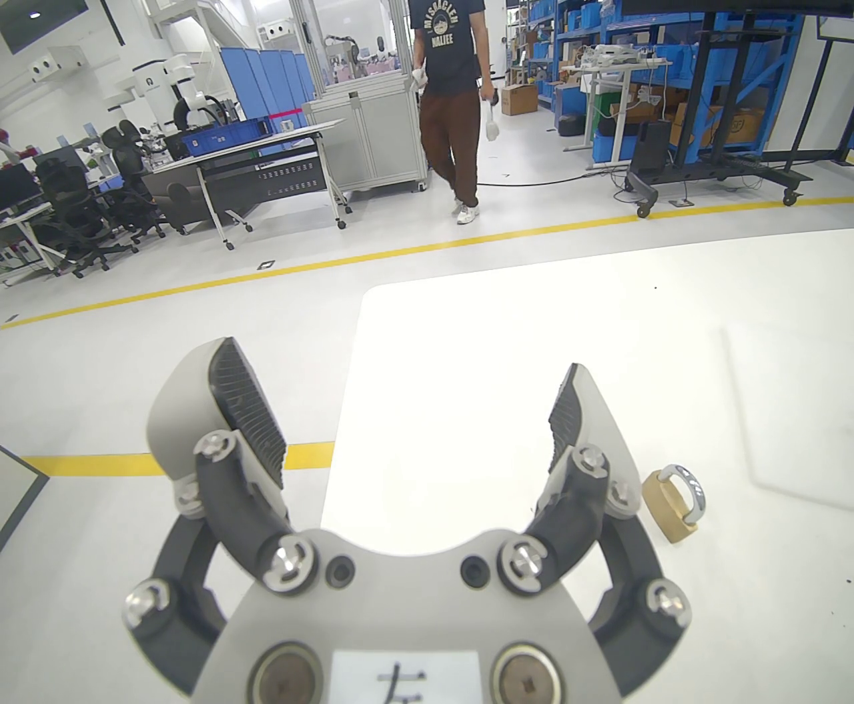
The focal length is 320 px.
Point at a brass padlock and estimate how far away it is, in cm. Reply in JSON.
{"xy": [662, 497], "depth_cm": 22.3}
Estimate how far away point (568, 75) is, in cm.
378.5
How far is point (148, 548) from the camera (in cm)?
95.1
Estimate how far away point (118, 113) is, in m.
2.922
